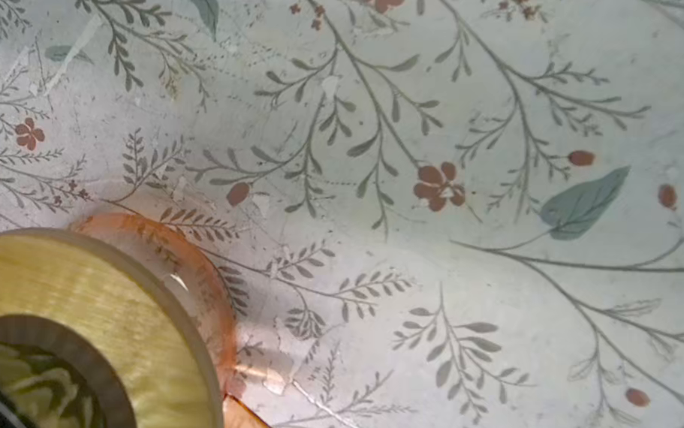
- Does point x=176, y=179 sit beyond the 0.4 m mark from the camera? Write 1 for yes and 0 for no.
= 0
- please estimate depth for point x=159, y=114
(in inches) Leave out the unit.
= 8.4
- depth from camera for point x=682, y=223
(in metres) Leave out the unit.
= 0.236
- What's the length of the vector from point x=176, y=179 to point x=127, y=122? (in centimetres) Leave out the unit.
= 3.3
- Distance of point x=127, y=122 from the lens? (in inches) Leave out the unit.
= 8.3
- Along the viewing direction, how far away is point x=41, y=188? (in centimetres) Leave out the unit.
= 20.7
